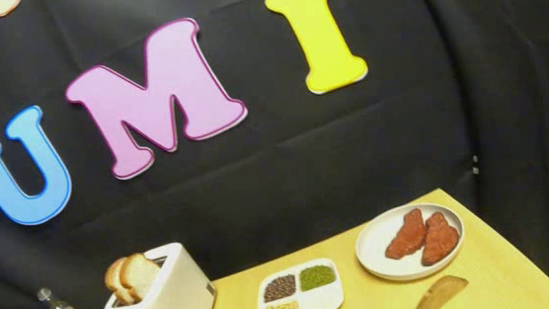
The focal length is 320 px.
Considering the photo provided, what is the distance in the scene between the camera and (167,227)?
2.445 ft

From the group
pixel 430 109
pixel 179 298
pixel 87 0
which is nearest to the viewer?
pixel 179 298

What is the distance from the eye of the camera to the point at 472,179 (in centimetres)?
86.1

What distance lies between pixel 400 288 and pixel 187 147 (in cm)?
55.7

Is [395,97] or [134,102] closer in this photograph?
[134,102]

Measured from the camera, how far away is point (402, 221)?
1.947 ft

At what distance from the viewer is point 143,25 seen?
63.8 centimetres

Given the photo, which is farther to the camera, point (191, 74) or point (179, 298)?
point (191, 74)

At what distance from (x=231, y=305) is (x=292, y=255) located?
185mm

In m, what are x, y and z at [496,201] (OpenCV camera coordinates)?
(0.678, 0.132, 0.774)

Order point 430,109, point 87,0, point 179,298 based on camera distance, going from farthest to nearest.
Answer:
point 430,109 > point 87,0 > point 179,298

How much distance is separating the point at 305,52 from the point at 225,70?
192mm

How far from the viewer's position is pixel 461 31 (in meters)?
0.67

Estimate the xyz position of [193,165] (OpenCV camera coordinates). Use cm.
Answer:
(-19.0, 2.7, 72.6)

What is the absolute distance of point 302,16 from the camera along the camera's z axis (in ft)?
2.27

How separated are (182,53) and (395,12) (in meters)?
0.56

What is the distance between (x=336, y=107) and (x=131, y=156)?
50.5 cm

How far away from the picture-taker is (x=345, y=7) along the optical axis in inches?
27.51

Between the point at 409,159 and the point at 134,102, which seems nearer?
the point at 134,102

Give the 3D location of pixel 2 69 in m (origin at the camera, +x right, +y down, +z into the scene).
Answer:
(-0.693, -0.290, 0.576)

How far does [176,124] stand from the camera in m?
0.70

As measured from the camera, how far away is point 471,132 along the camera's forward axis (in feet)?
2.65

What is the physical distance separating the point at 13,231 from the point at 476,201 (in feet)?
4.71
